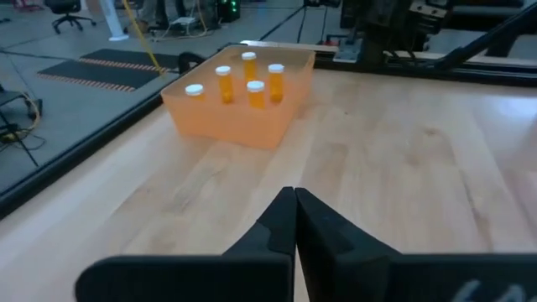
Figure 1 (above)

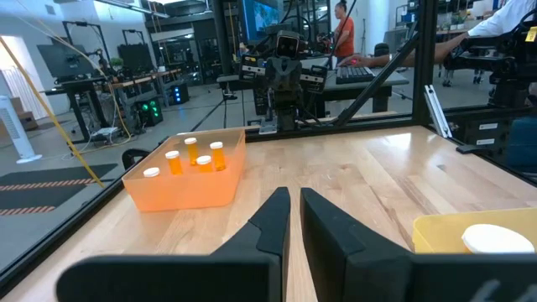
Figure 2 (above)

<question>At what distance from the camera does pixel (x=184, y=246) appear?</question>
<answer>37.0 centimetres</answer>
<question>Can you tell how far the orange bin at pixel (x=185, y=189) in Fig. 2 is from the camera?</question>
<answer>44.2 centimetres</answer>
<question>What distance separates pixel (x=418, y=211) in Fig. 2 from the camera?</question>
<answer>38.3 centimetres</answer>
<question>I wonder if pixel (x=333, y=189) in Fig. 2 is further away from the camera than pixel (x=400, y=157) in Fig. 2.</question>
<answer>nope</answer>
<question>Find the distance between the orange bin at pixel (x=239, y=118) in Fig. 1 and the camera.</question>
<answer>36.2 centimetres</answer>
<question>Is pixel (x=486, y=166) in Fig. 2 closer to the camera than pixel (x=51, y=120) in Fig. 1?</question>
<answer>yep</answer>
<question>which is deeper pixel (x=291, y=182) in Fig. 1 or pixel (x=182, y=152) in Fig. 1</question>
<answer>pixel (x=182, y=152) in Fig. 1</answer>
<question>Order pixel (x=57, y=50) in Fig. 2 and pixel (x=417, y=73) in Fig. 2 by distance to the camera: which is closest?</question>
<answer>pixel (x=417, y=73) in Fig. 2</answer>
